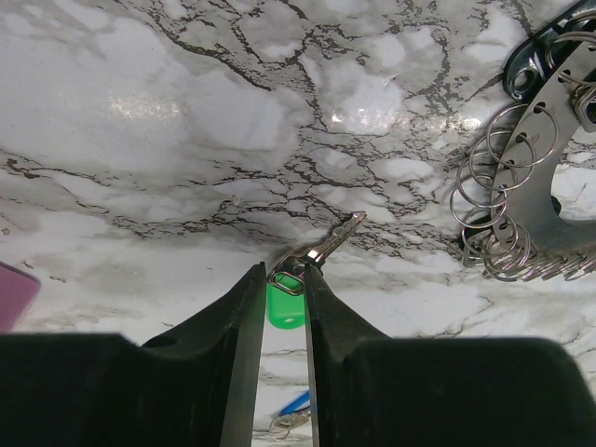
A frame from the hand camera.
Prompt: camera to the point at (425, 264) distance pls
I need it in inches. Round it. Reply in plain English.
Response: In camera coordinates, the point at (425, 264) has a depth of 7 in.

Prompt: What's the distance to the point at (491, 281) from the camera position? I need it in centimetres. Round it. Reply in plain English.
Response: The point at (491, 281) is at a depth of 20 cm.

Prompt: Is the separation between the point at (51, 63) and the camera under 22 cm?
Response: yes

